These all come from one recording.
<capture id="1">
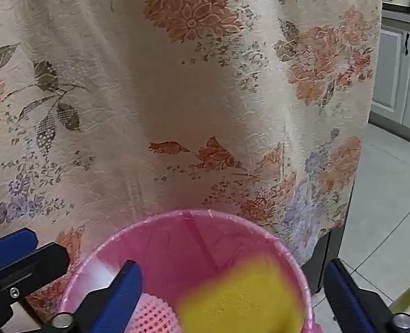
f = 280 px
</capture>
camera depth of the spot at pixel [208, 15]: 21.4 centimetres
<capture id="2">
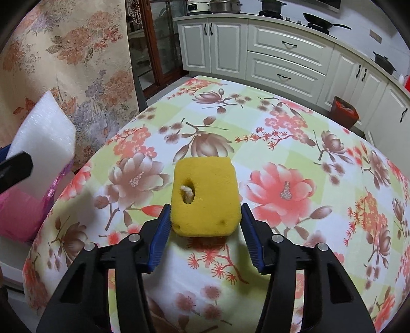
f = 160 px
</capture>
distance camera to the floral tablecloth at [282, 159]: 17.1 centimetres
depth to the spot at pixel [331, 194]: 13.8 centimetres
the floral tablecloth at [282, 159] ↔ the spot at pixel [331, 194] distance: 7.6 centimetres
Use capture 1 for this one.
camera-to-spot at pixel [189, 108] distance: 26.9 centimetres
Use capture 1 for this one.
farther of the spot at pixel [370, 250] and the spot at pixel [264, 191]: The spot at pixel [370, 250]
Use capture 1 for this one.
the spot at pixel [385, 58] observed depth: 131.7 centimetres
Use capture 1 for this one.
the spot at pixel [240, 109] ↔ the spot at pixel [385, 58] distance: 158.0 centimetres
